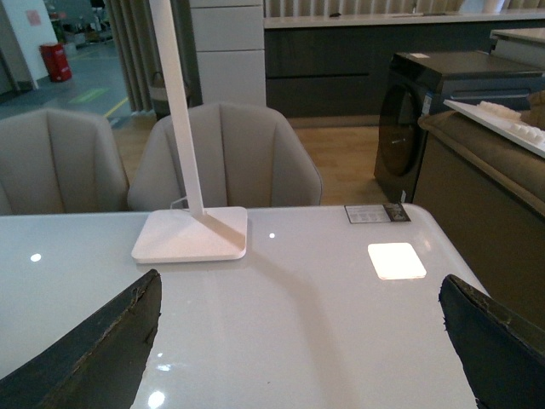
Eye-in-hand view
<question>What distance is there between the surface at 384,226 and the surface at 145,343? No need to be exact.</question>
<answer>71 cm</answer>
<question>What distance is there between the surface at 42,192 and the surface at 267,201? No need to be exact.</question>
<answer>66 cm</answer>
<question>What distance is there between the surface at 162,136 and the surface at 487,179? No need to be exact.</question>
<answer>116 cm</answer>
